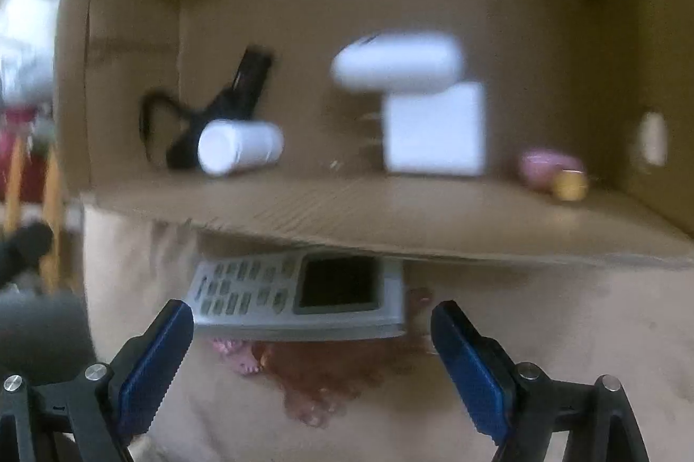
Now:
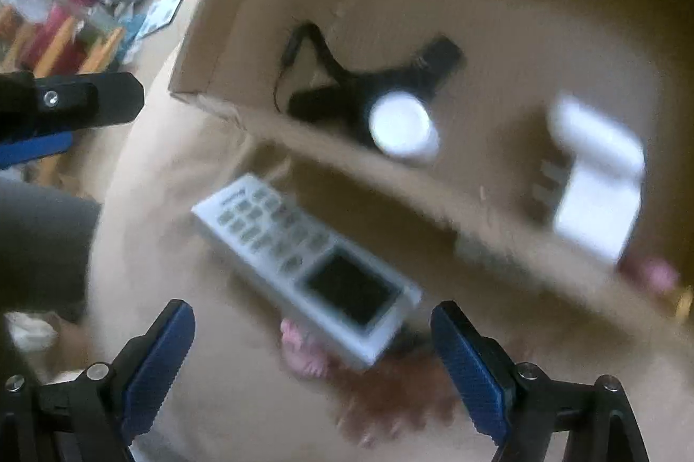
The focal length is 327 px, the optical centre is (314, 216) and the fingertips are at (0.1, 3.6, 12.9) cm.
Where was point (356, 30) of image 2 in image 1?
[198, 71]
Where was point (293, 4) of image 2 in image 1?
[133, 84]
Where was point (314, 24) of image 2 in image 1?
[158, 91]
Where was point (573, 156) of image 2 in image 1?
[380, 92]
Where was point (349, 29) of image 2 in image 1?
[192, 74]
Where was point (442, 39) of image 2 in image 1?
[248, 48]
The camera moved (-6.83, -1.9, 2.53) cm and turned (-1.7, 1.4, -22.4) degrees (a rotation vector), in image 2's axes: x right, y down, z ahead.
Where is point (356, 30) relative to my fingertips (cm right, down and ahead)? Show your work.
Same point in image 1: (198, 71)
Lens distortion: too large to triangulate
Depth by eye ≈ 17.9 cm
Right of the camera ≈ 2.6 cm
Down from the camera ≈ -11.6 cm
Offset = (right, down, depth) - fingertips = (2.6, -11.6, 17.9) - (0.1, 3.6, 12.9) = (2.5, -15.2, 5.0) cm
Would the fingertips close on that exact spot? no
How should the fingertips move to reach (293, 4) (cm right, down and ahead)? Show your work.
Same point in image 1: (133, 84)
Lens distortion: too large to triangulate
Depth by eye ≈ 14.1 cm
Right of the camera ≈ -1.1 cm
Down from the camera ≈ -10.8 cm
Offset = (right, down, depth) - fingertips = (-1.1, -10.8, 14.1) - (0.1, 3.6, 12.9) = (-1.2, -14.4, 1.2) cm
Would the fingertips close on that exact spot? no
